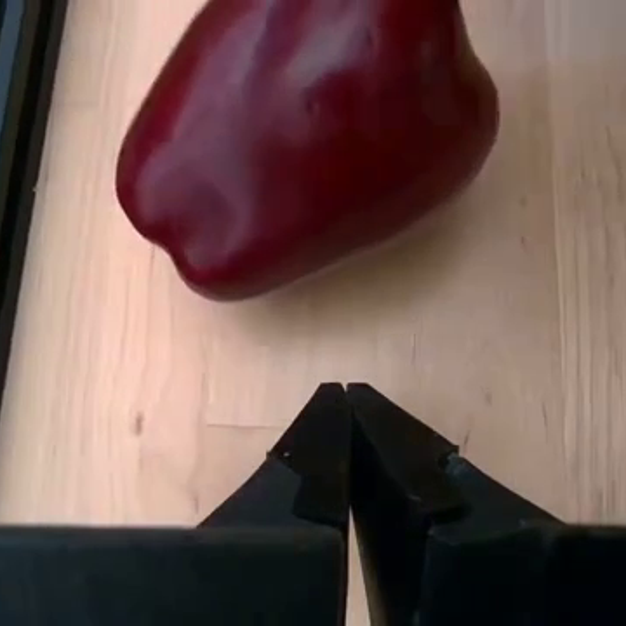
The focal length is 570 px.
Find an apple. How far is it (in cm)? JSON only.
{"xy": [312, 141], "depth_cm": 11.0}
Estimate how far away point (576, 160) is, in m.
0.154
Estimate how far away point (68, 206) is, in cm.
17.8
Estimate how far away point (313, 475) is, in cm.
6.8
